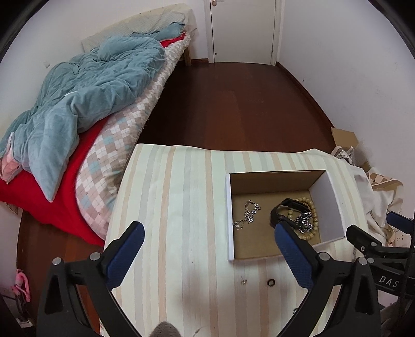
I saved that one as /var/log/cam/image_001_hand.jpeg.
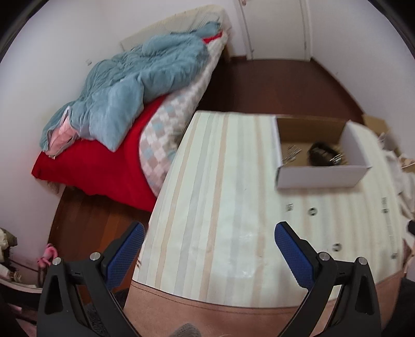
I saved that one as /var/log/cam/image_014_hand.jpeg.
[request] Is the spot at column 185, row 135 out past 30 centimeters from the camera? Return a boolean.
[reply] true
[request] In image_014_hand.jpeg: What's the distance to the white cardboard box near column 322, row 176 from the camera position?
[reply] 21.4 centimeters
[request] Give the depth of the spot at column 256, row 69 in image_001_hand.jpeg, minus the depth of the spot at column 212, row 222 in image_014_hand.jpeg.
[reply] 136.3 centimeters
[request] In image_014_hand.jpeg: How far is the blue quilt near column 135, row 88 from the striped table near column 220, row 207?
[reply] 41.6 centimeters
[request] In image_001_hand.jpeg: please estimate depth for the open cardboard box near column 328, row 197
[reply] 21.3 centimeters
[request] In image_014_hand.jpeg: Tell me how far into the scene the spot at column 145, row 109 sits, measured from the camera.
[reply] 45.9 centimeters
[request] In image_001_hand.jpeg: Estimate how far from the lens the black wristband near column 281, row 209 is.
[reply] 26.4 centimeters
